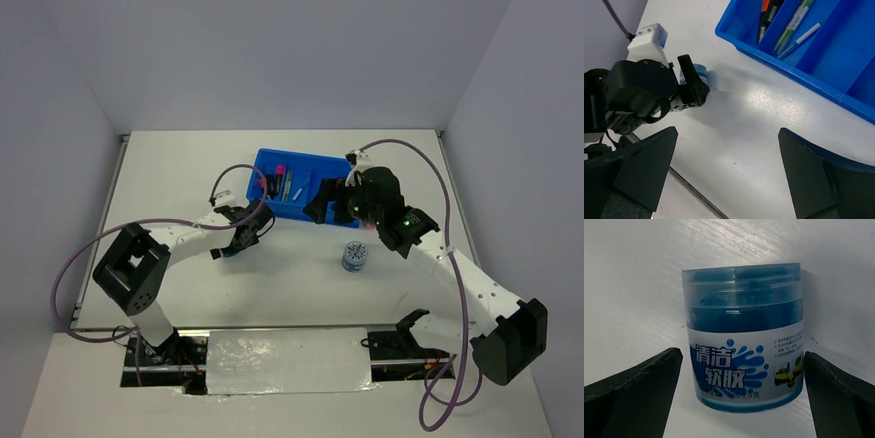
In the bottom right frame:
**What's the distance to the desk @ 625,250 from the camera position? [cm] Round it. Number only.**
17

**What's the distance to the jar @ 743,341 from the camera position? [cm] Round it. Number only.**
11

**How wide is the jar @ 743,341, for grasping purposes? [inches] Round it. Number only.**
2

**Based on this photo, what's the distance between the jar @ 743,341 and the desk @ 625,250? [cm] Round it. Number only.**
12

